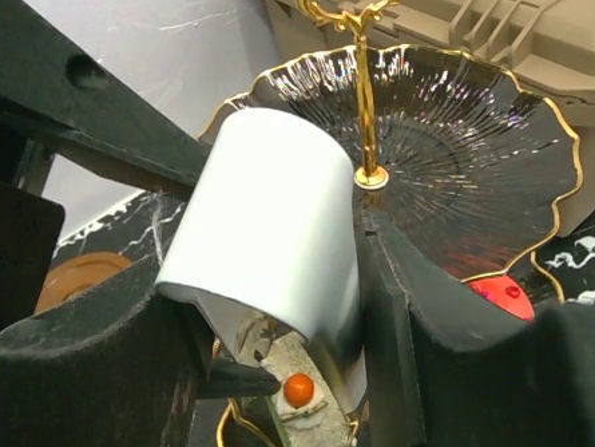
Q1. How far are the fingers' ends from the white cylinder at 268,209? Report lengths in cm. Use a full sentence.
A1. Distance from the claw tips to the white cylinder at 268,209 is estimated at 5.0 centimetres.

